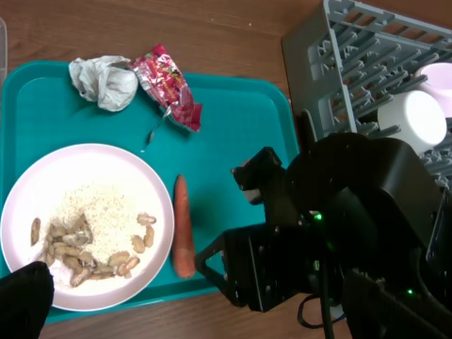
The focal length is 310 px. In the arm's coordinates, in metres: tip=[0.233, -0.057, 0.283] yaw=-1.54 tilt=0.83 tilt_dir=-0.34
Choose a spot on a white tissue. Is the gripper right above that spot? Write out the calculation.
White tissue: pixel (104, 83)
Spot straight below the gripper: (104, 267)
Offset right in the image ≈ -0.024 m
Offset up in the image ≈ 0.207 m
Image right, in the arm's axes = (cos(yaw), sin(yaw)) = (cos(-1.54), sin(-1.54)) = (0.031, -1.000)
Image up, in the arm's axes = (-sin(yaw), cos(yaw)) = (1.000, 0.031)
Move = offset right × image right + offset up × image up = -0.024 × (0.031, -1.000) + 0.207 × (1.000, 0.031) = (0.206, 0.030) m
Target = tip + move = (0.233, -0.057) + (0.206, 0.030) = (0.439, -0.027) m
Distance to move = √(0.206² + 0.030²) = 0.208 m
Lined up (within 0.02 m)? 0.208 ≥ 0.02, so no
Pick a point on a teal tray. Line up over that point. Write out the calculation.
Teal tray: pixel (50, 121)
Spot straight below the gripper: (104, 267)
Offset right in the image ≈ -0.081 m
Offset up in the image ≈ 0.171 m
Image right, in the arm's axes = (cos(yaw), sin(yaw)) = (cos(-1.54), sin(-1.54)) = (0.031, -1.000)
Image up, in the arm's axes = (-sin(yaw), cos(yaw)) = (1.000, 0.031)
Move = offset right × image right + offset up × image up = -0.081 × (0.031, -1.000) + 0.171 × (1.000, 0.031) = (0.168, 0.086) m
Target = tip + move = (0.233, -0.057) + (0.168, 0.086) = (0.401, 0.029) m
Distance to move = √(0.168² + 0.086²) = 0.189 m
Lined up before moving (within 0.02 m)? 0.189 ≥ 0.02, so no
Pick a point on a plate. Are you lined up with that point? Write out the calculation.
Plate: pixel (83, 164)
Spot straight below the gripper: (104, 267)
Offset right in the image ≈ -0.036 m
Offset up in the image ≈ 0.117 m
Image right, in the arm's axes = (cos(yaw), sin(yaw)) = (cos(-1.54), sin(-1.54)) = (0.031, -1.000)
Image up, in the arm's axes = (-sin(yaw), cos(yaw)) = (1.000, 0.031)
Move = offset right × image right + offset up × image up = -0.036 × (0.031, -1.000) + 0.117 × (1.000, 0.031) = (0.116, 0.040) m
Target = tip + move = (0.233, -0.057) + (0.116, 0.040) = (0.349, -0.017) m
Distance to move = √(0.116² + 0.040²) = 0.123 m
Lined up (within 0.02 m)? 0.123 ≥ 0.02, so no
